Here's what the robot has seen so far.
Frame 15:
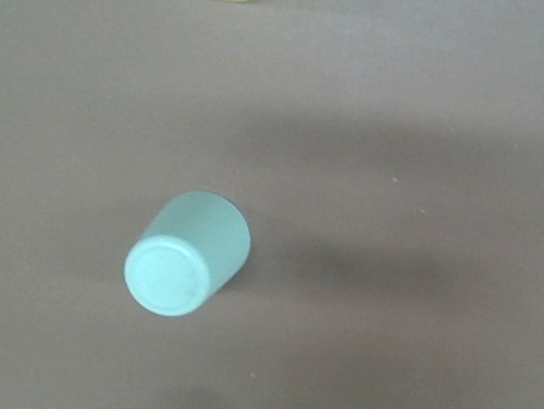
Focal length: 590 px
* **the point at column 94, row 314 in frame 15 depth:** 50.5 centimetres.
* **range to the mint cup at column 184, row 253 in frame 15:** 38.1 centimetres.
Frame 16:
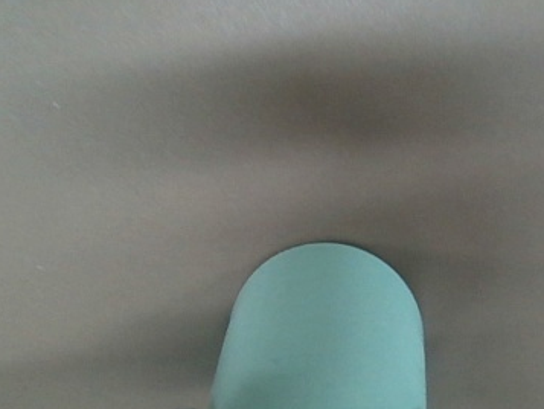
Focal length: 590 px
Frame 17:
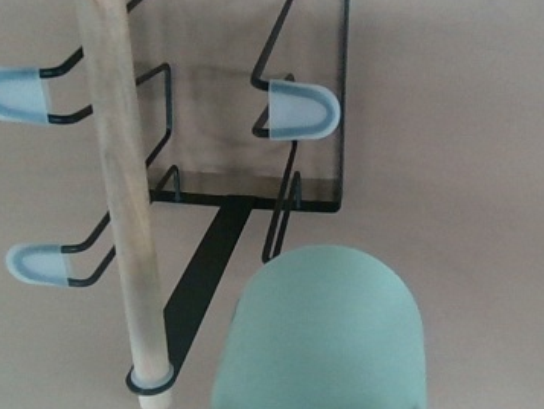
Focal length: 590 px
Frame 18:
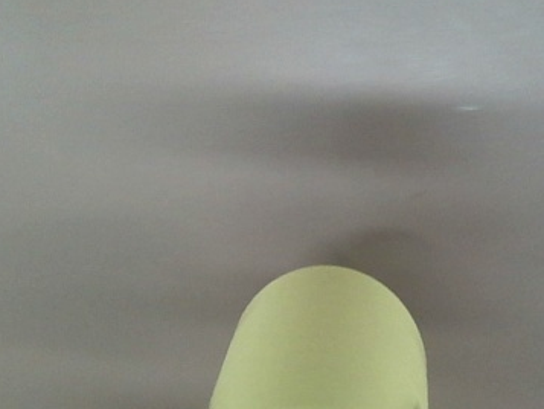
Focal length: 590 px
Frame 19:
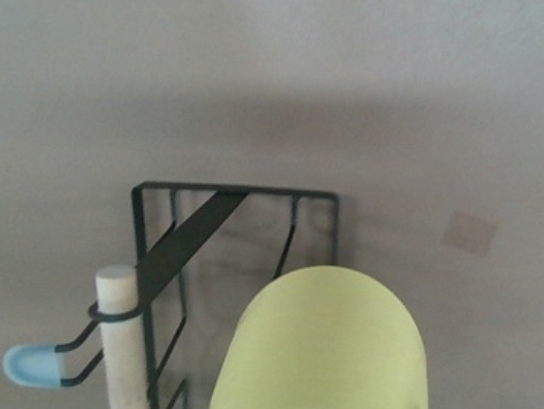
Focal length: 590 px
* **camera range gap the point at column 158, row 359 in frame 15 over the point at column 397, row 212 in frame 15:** 6.9 centimetres.
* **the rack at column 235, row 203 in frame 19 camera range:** 35.2 centimetres.
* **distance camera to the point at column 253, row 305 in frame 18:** 20.6 centimetres.
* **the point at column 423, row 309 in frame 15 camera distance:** 45.3 centimetres.
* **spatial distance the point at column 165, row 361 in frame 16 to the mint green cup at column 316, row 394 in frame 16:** 9.9 centimetres.
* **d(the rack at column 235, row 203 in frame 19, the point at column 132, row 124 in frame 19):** 9.0 centimetres.
